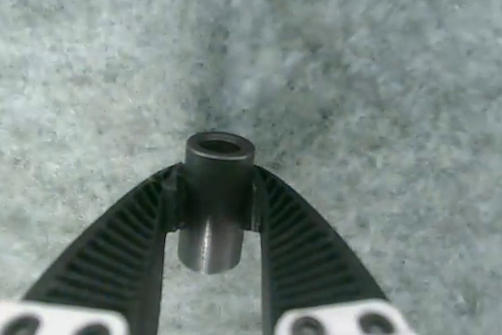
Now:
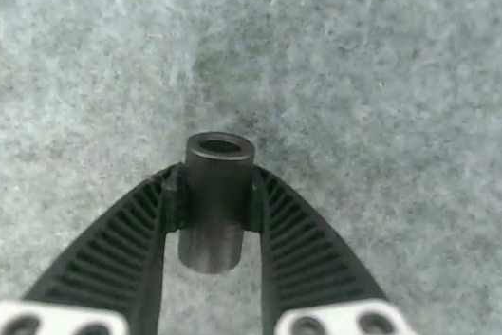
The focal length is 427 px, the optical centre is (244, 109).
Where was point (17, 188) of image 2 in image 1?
[71, 112]
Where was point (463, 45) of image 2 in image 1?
out of view
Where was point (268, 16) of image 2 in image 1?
out of view
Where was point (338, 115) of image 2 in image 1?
[409, 40]
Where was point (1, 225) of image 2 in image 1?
[56, 149]
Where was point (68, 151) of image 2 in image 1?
[123, 75]
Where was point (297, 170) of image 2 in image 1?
[361, 98]
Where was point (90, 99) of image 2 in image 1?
[146, 20]
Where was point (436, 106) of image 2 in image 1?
out of view
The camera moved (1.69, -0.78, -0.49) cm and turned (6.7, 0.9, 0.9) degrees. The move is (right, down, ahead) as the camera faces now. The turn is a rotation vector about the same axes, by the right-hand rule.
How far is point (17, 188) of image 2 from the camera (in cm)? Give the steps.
In image 1: (71, 112)
Lens distortion: small
Corrected for the turn = (71, 112) rotated by (-6.7, -0.9, -0.9) degrees = (62, 165)
Shift in x = 62 - 17 = 45 px
Pixels from centre = 62 - 244 = -182 px
Depth = (focal length × move right - pixels from centre × move ahead) / shift = (427 × 1.69 - (-182) × (-0.49)) / 45 = (721.63 - 89.18) / 45 = 632.45 / 45 = 14.1 cm
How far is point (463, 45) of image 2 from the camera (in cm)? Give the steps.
In image 1: out of view, so can't triangulate
Depth by eye ≈ 12.9 cm
